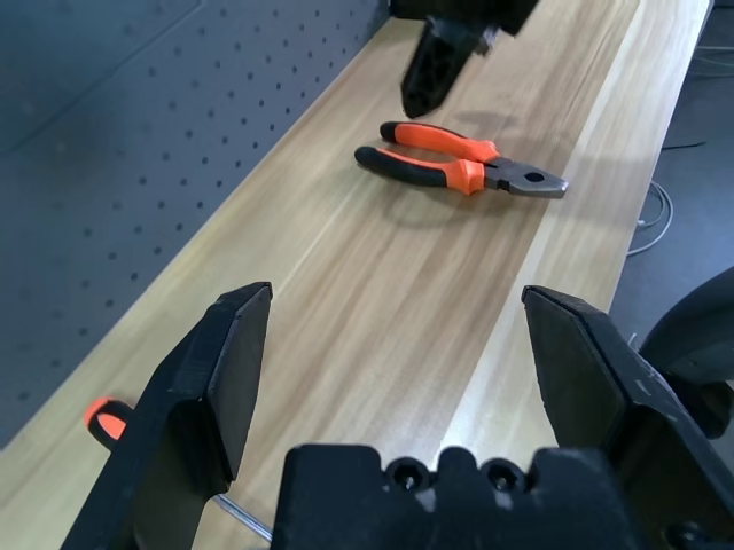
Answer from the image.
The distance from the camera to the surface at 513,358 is 24 cm.
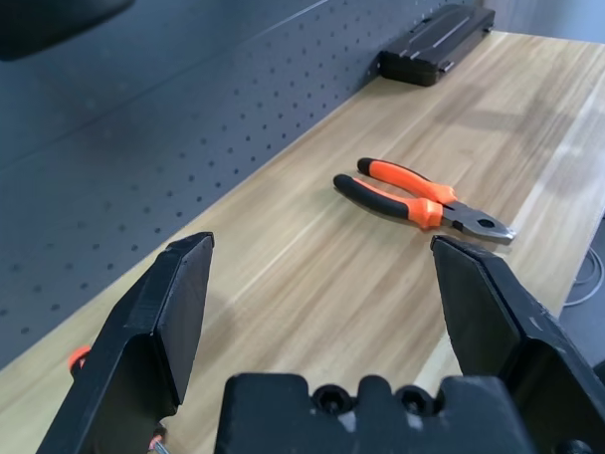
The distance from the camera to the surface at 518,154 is 37 cm.
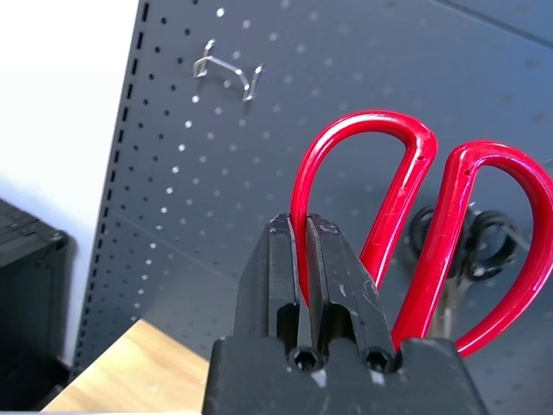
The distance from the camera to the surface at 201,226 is 34 cm.
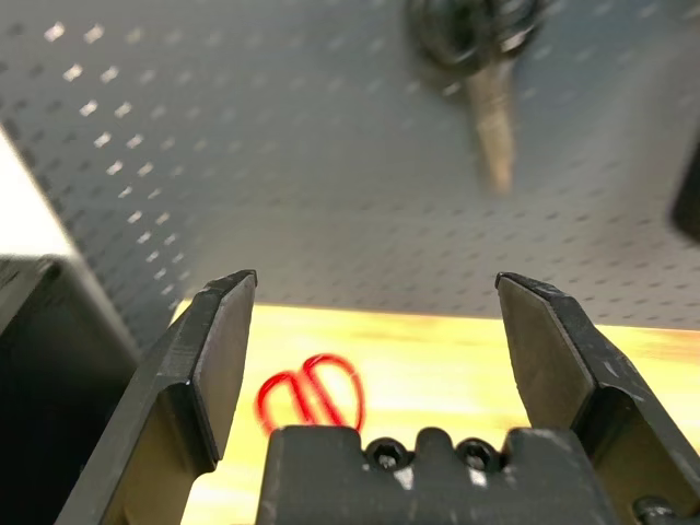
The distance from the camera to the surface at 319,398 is 37 cm.
